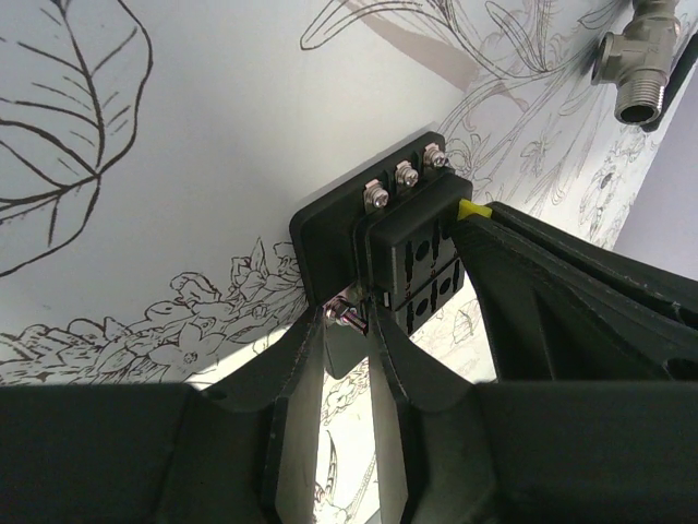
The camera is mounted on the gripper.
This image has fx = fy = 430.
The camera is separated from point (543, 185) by 10.5 inches.
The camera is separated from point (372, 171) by 5.5 inches.
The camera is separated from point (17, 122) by 2.9 inches.
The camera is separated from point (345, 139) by 5.1 inches.
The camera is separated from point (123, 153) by 3.4 inches.
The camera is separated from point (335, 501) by 10.1 inches.
